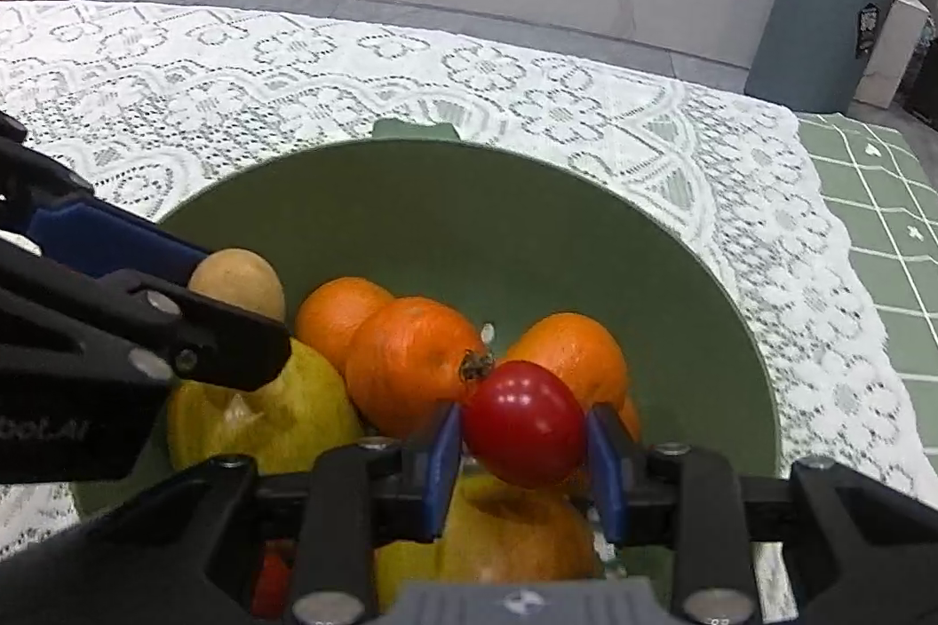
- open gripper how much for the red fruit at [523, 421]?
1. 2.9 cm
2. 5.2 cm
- 1
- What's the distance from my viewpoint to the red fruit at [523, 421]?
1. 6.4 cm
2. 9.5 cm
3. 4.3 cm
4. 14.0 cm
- 4
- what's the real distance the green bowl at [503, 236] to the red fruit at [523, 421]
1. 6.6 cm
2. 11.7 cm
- 2
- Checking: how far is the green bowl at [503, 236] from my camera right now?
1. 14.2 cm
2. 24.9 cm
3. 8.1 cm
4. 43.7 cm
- 2
